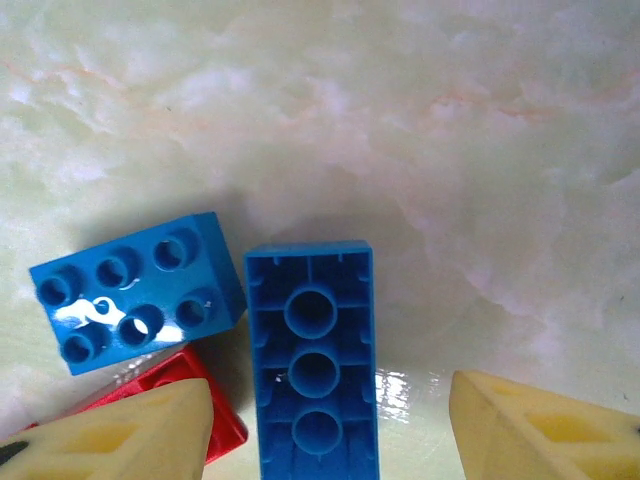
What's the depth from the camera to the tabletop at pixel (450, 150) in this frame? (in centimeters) 11.4cm.
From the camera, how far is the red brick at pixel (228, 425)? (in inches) About 4.3in.
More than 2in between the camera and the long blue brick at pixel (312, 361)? yep
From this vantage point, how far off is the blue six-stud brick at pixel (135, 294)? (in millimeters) 102mm, roughly.
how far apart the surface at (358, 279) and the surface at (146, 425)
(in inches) Best guess: 2.2in.
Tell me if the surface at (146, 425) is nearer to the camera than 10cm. yep
